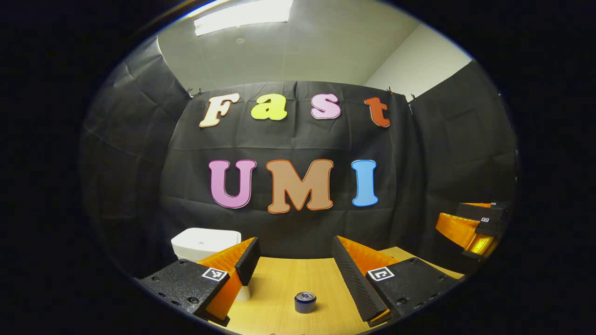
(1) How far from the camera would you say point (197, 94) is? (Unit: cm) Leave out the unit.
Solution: 89.4
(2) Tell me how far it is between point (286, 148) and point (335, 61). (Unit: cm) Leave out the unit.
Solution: 183.7
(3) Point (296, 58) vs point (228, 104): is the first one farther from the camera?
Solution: Yes.
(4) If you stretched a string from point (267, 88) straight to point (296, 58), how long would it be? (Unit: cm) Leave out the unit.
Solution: 127.8
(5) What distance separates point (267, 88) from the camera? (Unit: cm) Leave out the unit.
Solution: 85.5
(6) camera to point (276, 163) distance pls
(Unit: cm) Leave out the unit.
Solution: 68.7
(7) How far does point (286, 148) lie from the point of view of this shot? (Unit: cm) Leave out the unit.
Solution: 74.2
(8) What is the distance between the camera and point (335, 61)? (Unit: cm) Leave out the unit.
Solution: 147.2
